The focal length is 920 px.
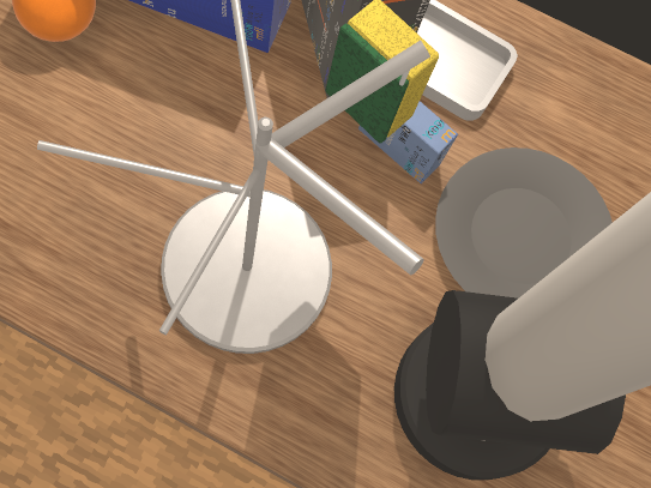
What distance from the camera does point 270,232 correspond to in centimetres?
81.8

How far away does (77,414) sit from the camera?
1.59m

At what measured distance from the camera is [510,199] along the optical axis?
2.840 ft

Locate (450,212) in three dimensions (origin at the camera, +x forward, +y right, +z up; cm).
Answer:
(84.5, 11.3, 2.8)

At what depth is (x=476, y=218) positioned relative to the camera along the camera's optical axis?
2.808 ft

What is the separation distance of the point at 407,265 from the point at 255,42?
1.426 ft

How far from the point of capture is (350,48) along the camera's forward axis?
1.962ft

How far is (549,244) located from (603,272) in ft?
1.37

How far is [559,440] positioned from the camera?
2.156 ft

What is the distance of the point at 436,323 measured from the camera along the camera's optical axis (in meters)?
0.72

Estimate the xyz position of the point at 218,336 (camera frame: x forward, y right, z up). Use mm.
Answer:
(783, -91, -79)

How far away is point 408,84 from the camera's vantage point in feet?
1.92

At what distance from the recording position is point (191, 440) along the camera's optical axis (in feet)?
5.26

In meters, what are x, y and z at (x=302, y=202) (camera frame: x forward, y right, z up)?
(0.845, -0.021, 0.039)
